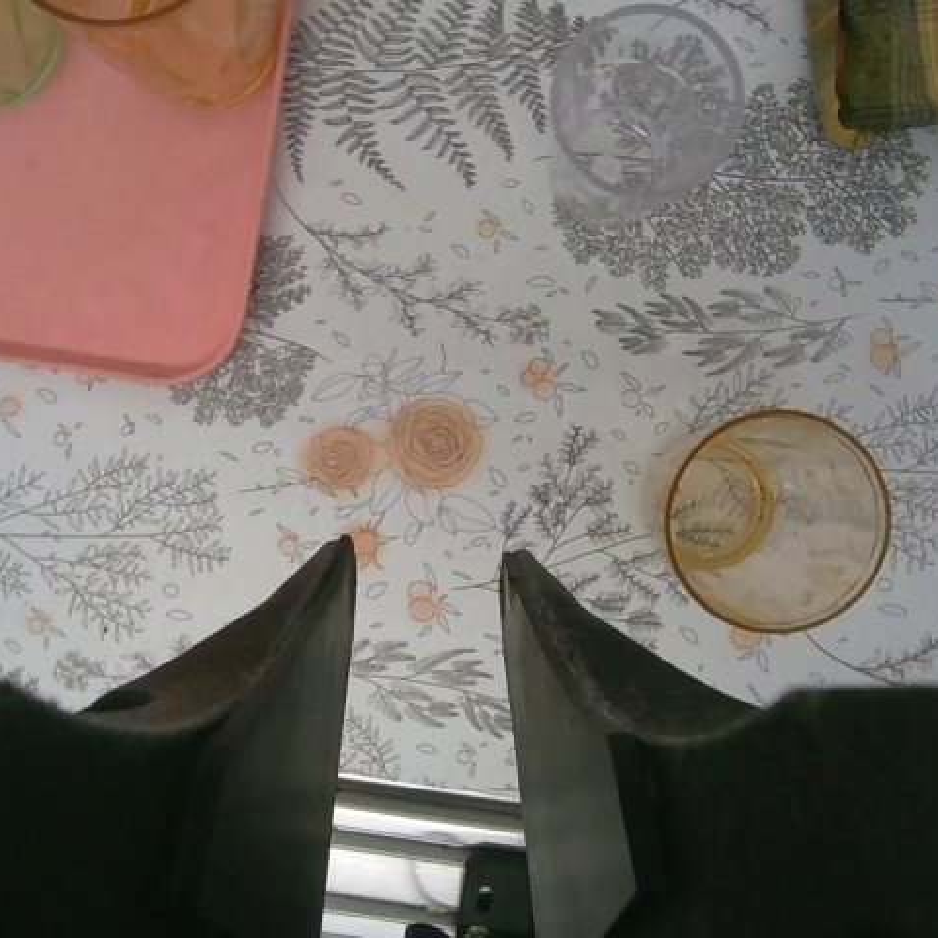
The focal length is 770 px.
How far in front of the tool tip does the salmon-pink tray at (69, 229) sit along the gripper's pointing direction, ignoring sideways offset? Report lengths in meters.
0.205

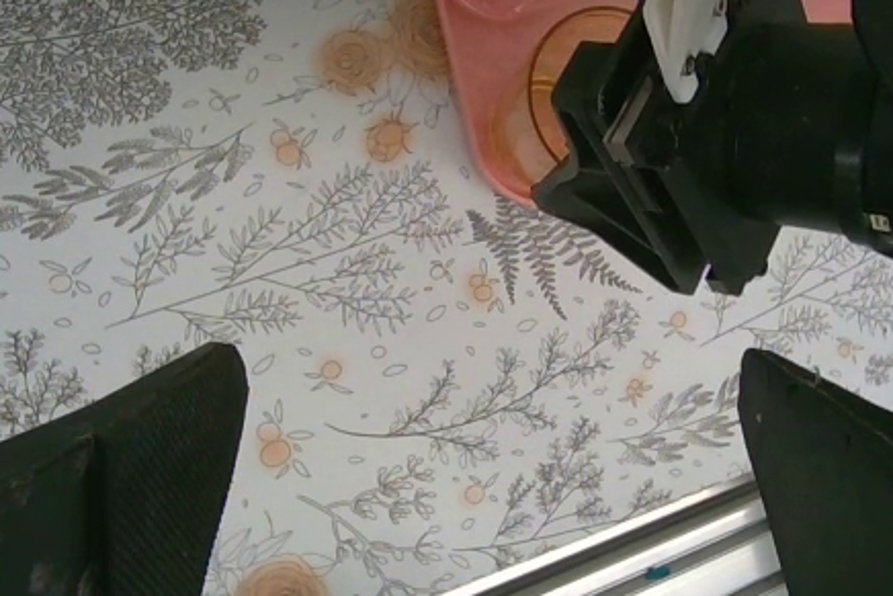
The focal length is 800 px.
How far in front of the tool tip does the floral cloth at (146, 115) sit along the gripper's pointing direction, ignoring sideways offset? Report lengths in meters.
0.181

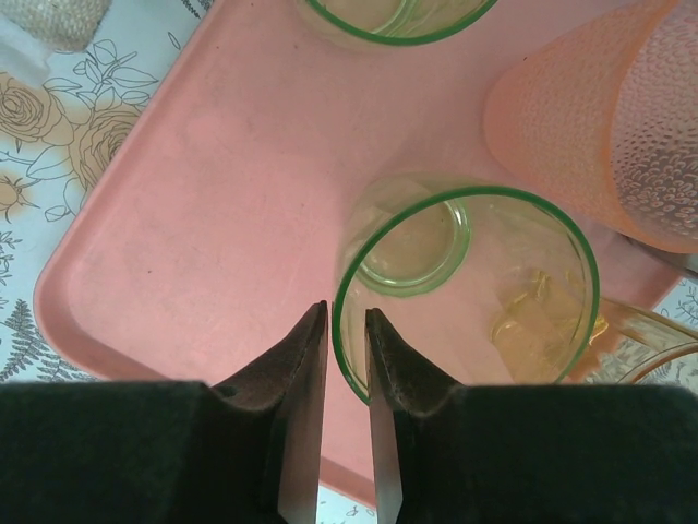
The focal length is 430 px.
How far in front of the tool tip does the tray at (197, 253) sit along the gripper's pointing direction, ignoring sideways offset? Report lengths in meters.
0.051

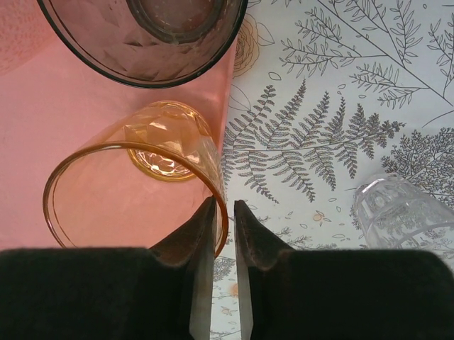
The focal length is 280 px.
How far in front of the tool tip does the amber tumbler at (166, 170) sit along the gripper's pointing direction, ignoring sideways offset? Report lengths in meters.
0.052

